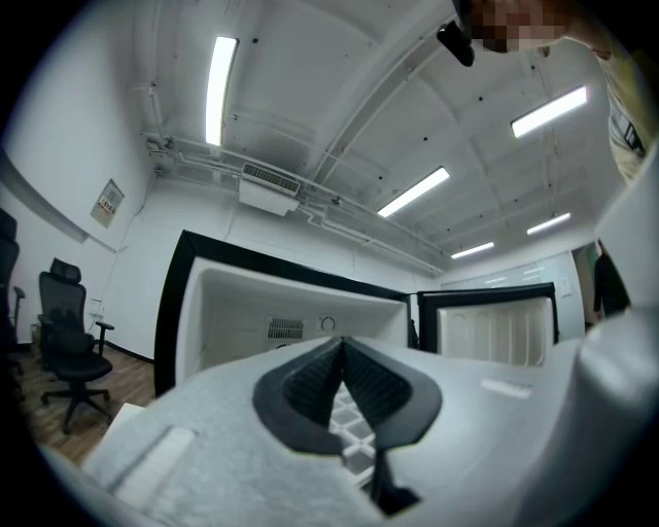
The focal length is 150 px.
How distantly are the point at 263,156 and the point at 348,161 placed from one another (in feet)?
4.503

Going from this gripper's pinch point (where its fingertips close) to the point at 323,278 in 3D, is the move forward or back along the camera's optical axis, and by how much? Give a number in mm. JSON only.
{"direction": "forward", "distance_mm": 100}

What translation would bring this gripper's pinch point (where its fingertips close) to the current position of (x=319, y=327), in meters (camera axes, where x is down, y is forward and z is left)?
(0.127, 0.296, 0.044)

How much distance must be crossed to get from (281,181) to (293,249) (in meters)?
1.140

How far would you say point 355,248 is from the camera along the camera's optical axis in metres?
3.369

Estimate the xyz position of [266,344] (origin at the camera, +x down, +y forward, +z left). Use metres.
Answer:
(0.187, 0.314, 0.152)

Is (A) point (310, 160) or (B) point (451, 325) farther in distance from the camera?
(A) point (310, 160)

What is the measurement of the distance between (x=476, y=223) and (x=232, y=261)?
190.91 inches

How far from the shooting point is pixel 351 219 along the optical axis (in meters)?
3.097

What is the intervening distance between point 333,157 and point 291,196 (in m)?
0.830

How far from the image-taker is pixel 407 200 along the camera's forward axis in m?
2.092

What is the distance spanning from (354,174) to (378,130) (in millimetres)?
850

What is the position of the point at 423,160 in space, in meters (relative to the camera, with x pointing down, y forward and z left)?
(-1.631, 2.003, -1.442)

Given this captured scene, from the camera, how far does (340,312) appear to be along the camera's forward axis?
0.454 m

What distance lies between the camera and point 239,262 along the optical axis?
0.146m

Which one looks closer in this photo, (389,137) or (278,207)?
(389,137)

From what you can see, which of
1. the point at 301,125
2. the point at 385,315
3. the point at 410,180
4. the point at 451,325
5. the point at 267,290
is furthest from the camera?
the point at 410,180

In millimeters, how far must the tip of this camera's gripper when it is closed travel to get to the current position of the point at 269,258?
113

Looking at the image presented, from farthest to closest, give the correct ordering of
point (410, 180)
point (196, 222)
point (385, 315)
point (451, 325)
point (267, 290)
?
point (410, 180), point (196, 222), point (385, 315), point (451, 325), point (267, 290)

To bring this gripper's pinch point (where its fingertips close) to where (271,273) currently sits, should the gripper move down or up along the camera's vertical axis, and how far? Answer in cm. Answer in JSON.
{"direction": "up", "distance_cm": 4.1}

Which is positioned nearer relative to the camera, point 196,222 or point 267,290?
point 267,290

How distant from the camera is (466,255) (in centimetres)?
399.6

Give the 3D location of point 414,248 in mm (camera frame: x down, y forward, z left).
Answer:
(-381, 4010, -2255)

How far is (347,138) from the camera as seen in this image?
5.844 ft

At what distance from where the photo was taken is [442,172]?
154.2 cm

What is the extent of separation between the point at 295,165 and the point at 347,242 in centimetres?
181.5

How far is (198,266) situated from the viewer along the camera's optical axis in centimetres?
12.0
